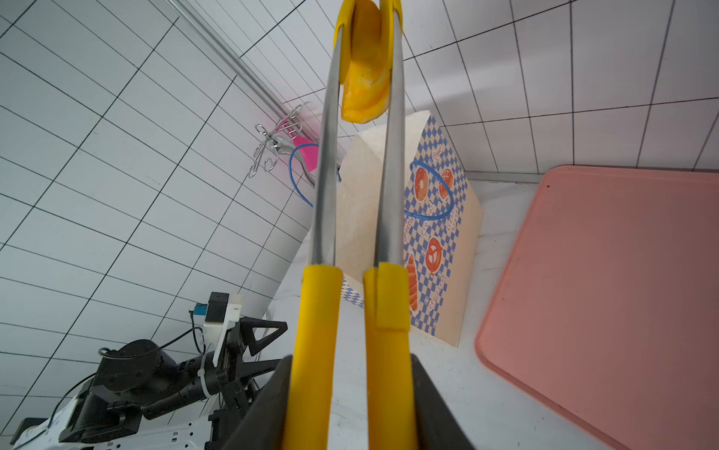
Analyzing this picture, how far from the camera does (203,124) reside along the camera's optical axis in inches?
28.49

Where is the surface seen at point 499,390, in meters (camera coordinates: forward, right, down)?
(0.401, 0.239, 0.246)

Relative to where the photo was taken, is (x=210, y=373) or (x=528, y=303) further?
(x=528, y=303)

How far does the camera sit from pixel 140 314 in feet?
2.24

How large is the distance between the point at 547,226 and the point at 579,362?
0.21 metres

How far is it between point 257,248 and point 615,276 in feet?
2.91

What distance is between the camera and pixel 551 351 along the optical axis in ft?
1.25

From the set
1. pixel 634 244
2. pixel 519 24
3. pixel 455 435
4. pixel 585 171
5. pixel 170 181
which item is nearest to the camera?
pixel 455 435

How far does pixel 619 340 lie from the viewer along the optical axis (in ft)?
1.13

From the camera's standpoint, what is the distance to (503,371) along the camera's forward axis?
1.335 ft

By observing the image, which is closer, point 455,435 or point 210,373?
point 455,435

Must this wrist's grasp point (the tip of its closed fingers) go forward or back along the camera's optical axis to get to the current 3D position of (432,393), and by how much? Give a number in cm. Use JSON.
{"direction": "back", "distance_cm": 2.0}

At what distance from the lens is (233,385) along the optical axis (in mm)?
358

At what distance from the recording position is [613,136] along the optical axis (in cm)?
39.1

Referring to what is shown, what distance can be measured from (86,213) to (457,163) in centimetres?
82.1

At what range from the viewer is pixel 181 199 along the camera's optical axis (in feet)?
2.33

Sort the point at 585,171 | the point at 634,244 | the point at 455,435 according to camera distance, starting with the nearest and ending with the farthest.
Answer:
the point at 455,435 < the point at 634,244 < the point at 585,171

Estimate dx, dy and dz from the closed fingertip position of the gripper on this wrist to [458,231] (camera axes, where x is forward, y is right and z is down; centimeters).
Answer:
(35.9, 19.5, -4.1)

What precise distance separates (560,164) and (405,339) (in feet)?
1.92

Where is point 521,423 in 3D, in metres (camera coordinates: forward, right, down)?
(0.369, 0.253, 0.271)

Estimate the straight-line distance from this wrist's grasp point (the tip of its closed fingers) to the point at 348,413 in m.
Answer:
0.55

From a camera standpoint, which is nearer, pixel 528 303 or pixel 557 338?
pixel 557 338

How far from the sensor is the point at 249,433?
2.46 inches

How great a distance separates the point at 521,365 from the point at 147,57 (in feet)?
3.28

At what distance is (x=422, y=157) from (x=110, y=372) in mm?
515

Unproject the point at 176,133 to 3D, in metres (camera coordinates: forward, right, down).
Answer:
(0.683, -0.470, -0.232)

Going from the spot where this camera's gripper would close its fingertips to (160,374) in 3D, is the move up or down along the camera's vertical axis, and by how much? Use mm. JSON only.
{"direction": "down", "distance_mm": 145}
